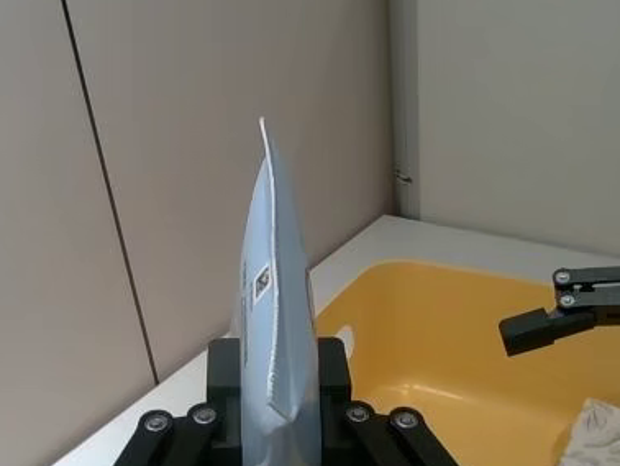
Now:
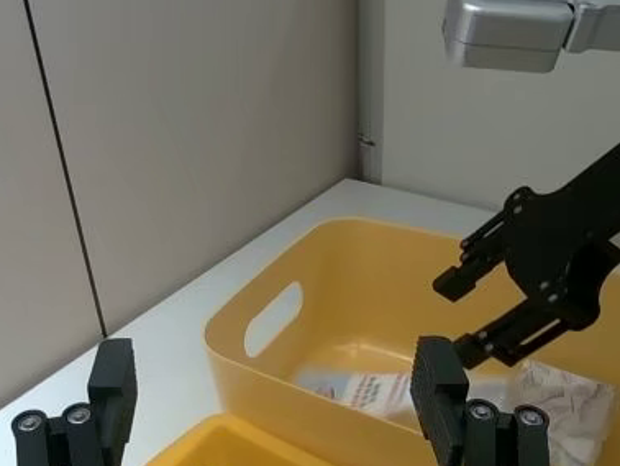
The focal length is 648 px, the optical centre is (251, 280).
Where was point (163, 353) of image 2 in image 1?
hidden
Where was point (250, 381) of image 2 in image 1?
hidden
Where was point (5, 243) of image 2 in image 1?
[61, 297]
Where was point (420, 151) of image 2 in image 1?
[459, 187]
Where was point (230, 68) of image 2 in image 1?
[271, 115]
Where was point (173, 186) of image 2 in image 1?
[218, 232]
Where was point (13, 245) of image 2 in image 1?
[69, 298]
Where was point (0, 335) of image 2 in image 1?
[57, 387]
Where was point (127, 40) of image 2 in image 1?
[173, 94]
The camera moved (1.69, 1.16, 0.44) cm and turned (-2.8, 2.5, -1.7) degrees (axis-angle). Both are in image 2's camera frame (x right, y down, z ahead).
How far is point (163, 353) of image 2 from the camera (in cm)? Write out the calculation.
Match in image 1: hidden, so can't triangulate
Depth by eye ≈ 56.6 cm
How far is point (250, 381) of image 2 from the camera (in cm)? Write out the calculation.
Match in image 1: hidden, so can't triangulate
Depth by eye ≈ 35.7 cm
